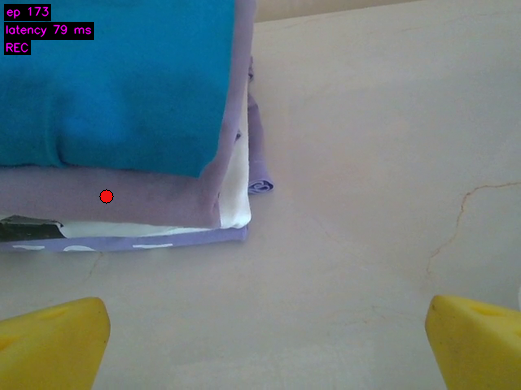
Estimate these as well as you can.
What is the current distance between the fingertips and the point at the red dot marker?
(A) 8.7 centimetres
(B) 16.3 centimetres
(A) 8.7 centimetres
